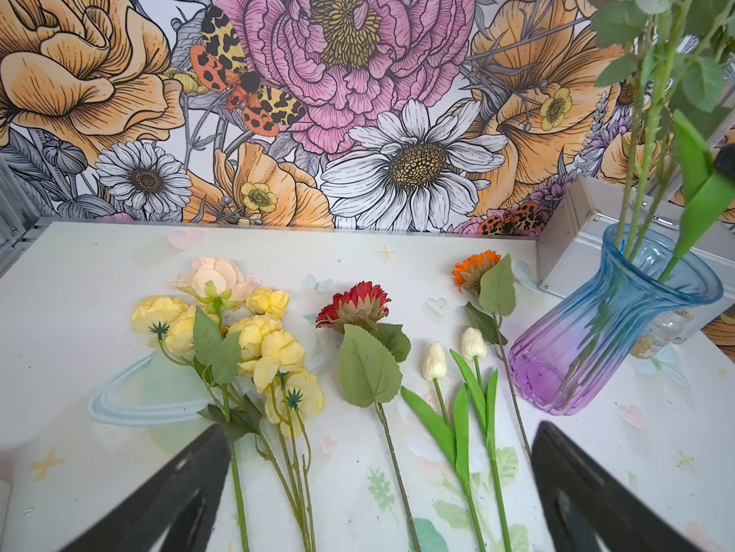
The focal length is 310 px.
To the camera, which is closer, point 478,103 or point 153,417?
point 153,417

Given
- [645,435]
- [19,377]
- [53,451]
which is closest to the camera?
[53,451]

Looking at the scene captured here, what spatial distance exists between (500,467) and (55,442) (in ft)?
1.437

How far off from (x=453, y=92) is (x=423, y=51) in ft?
0.245

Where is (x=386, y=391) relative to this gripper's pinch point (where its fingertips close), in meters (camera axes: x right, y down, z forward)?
(0.017, 0.074, 0.257)

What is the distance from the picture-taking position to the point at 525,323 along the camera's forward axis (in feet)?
1.638

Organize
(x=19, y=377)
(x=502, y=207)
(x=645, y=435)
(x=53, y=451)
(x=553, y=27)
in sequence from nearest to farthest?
(x=53, y=451)
(x=19, y=377)
(x=645, y=435)
(x=553, y=27)
(x=502, y=207)

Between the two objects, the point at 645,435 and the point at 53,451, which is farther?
the point at 645,435

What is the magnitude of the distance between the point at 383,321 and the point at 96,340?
0.346m

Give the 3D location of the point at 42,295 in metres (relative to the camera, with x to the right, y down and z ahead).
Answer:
(-0.401, 0.022, 0.407)

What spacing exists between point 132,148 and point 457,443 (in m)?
0.570

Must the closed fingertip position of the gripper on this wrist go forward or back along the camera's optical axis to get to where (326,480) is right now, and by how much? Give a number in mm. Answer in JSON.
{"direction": "forward", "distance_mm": 215}

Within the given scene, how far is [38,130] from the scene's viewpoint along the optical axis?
0.431 meters

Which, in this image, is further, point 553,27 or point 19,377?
point 553,27

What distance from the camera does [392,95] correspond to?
460 millimetres

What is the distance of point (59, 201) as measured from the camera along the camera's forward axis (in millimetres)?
496

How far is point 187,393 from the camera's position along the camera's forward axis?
0.347m

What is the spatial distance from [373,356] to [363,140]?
1.077 ft

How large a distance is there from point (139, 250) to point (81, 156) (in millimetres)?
148

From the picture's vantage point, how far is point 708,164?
8.87 inches

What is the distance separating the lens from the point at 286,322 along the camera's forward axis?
43.2cm

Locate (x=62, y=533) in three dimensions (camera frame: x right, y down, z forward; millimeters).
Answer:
(-238, 190, 262)

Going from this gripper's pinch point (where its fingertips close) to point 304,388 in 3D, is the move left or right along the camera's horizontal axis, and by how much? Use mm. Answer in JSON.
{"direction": "left", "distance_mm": 71}

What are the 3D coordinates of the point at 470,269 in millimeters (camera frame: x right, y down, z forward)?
(167, -10, 489)

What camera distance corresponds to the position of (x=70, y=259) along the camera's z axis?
1.454 feet

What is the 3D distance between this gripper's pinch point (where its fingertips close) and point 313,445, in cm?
27.0

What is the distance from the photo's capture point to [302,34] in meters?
0.395
